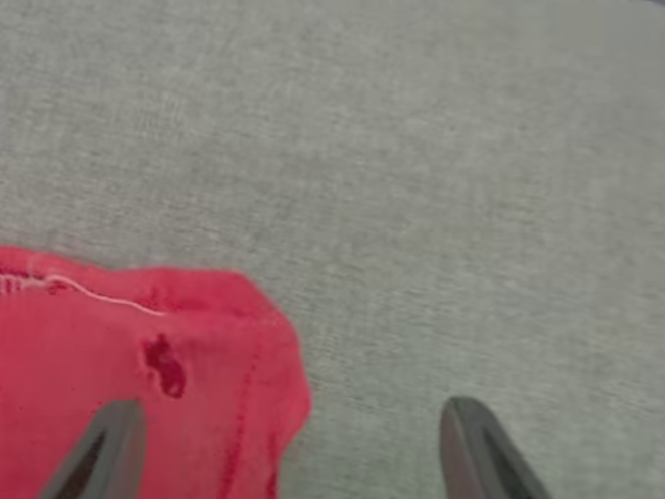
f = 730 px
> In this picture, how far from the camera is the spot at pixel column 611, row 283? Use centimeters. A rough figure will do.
21
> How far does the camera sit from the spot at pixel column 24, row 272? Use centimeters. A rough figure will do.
16
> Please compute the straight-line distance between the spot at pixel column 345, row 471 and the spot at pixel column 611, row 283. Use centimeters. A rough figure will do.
10
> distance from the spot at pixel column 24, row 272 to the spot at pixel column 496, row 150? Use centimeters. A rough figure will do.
14
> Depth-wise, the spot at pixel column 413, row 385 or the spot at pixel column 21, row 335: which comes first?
spot at pixel column 21, row 335
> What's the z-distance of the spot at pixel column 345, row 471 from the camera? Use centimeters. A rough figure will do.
17
